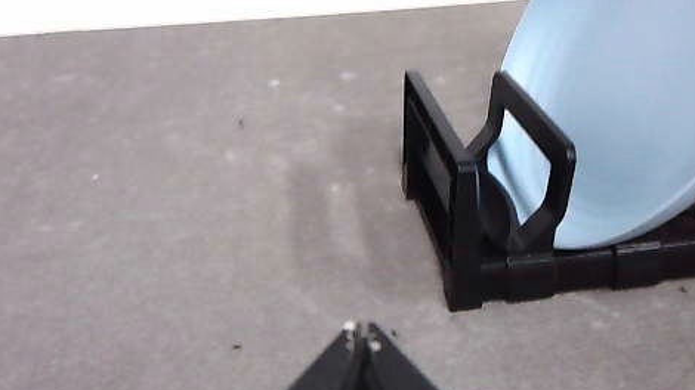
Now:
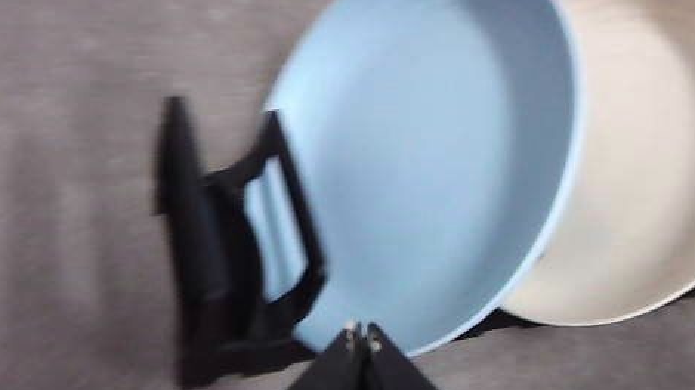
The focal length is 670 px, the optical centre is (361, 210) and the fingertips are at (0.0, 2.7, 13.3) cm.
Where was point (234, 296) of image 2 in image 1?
[487, 237]
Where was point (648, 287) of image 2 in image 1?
out of view
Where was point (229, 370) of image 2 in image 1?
[493, 297]
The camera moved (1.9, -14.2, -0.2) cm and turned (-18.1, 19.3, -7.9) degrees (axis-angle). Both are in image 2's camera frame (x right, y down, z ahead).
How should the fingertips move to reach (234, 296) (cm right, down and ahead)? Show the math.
Same point in image 1: (487, 237)
Lens distortion: small
Without the rotation = (487, 237) rotated by (18.1, -19.3, 7.9) degrees = (268, 21)
Shift in y = 21 - 296 = -275 px
Pixels from centre = 21 - 210 = -189 px
Depth = (focal length * move down - pixels from centre * move ahead) / shift = (670 * (-14.2) - (-189) * (-0.2)) / (-275) = (-9514 - 37.8) / (-275) = -9551.8 / (-275) = 34.7 cm
Right of the camera = (x - centre x) * depth / focal length = (234 - 361) * 34.7 / 670 = -6.6 cm
Down from the camera = (y - centre y) * depth / focal length = (296 - 210) * 34.7 / 670 = 4.5 cm
Offset = (right, down, depth) - fingertips = (-6.6, 4.5, 34.7) - (0.0, 2.7, 13.3) = (-6.6, 1.8, 21.4) cm
Between the fingers? no
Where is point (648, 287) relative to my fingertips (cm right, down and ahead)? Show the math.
Same point in image 1: out of view, so can't triangulate
Depth ~ 32.6 cm
Right of the camera = (x - centre x) * depth / focal length = (648 - 361) * 32.6 / 670 = 14.0 cm
Down from the camera = (y - centre y) * depth / focal length = (287 - 210) * 32.6 / 670 = 3.7 cm
Offset = (right, down, depth) - fingertips = (14.0, 3.7, 32.6) - (0.0, 2.7, 13.3) = (14.0, 1.0, 19.3) cm
Between the fingers? no
